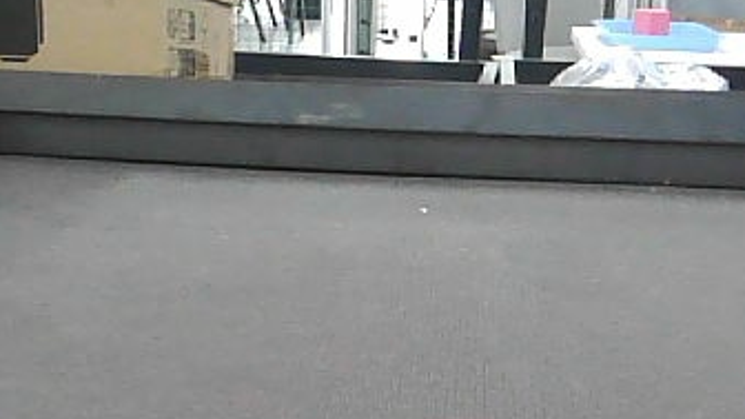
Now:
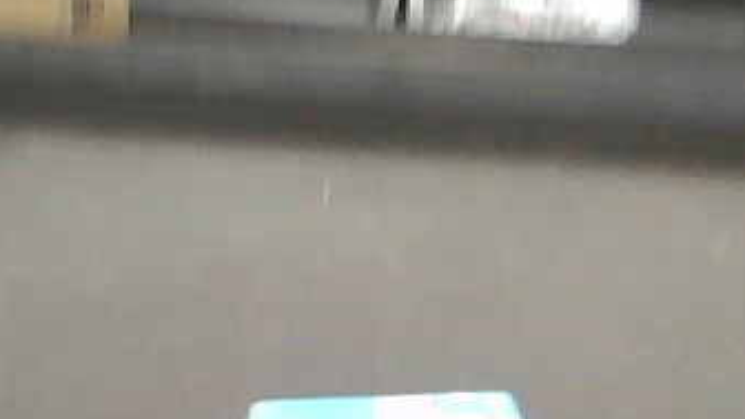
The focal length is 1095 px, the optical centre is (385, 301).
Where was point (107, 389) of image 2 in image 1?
[204, 346]
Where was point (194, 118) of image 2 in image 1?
[292, 154]
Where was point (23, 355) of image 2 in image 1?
[121, 321]
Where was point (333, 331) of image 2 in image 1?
[434, 308]
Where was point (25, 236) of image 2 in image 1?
[126, 236]
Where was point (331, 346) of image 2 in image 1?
[432, 320]
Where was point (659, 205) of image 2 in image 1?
out of view
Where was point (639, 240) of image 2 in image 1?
out of view
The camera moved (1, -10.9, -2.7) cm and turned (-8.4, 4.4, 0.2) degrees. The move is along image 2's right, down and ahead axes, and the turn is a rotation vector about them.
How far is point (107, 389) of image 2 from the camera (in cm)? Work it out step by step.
In image 1: (204, 346)
Lens distortion: small
With the camera's turn undone = (204, 346) rotated by (8.4, -4.4, -0.2) degrees = (115, 185)
Parallax in y = 185 - 389 = -204 px
Pixels from centre = 185 - 301 = -116 px
Depth = (focal length * move down - pixels from centre * move ahead) / parallax = (1095 * (-10.9) - (-116) * (-2.7)) / (-204) = (-11935.5 - 313.2) / (-204) = -12248.7 / (-204) = 60.0 cm
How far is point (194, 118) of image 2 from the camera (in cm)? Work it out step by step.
In image 1: (292, 154)
Lens distortion: small
With the camera's turn undone = (292, 154) rotated by (8.4, -4.4, -0.2) degrees = (201, -16)
Parallax in y = -16 - 118 = -134 px
Pixels from centre = -16 - 301 = -317 px
Depth = (focal length * move down - pixels from centre * move ahead) / parallax = (1095 * (-10.9) - (-317) * (-2.7)) / (-134) = (-11935.5 - 855.9) / (-134) = -12791.4 / (-134) = 95.5 cm
